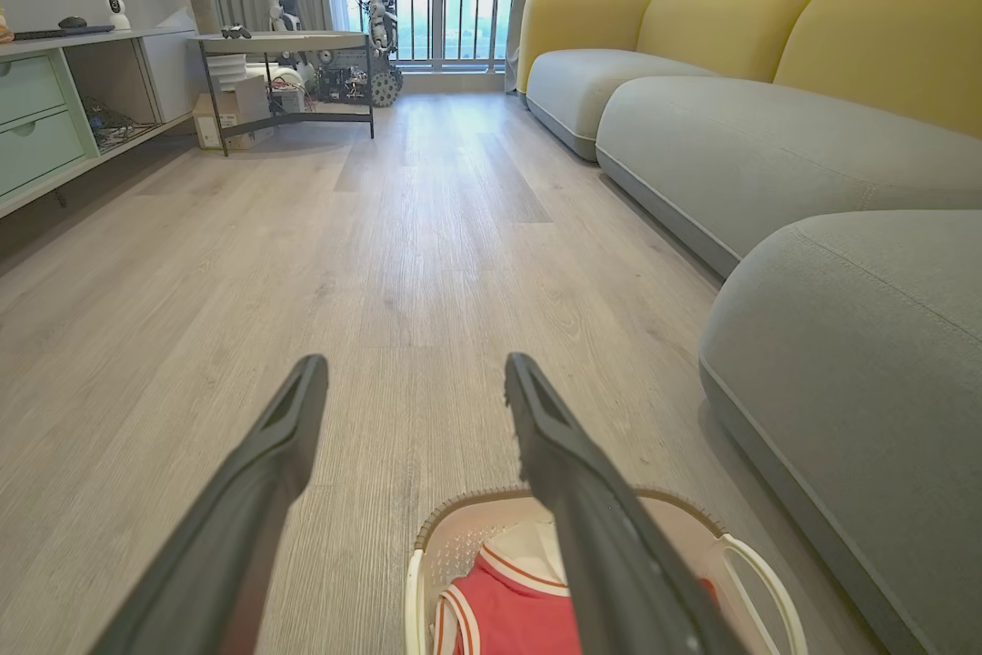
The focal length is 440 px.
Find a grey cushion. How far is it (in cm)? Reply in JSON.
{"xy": [856, 347], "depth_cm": 42.2}
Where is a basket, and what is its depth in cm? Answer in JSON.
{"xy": [477, 515], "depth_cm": 44.7}
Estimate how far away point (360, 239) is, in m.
1.293
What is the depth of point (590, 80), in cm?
173.7
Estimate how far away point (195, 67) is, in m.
1.960
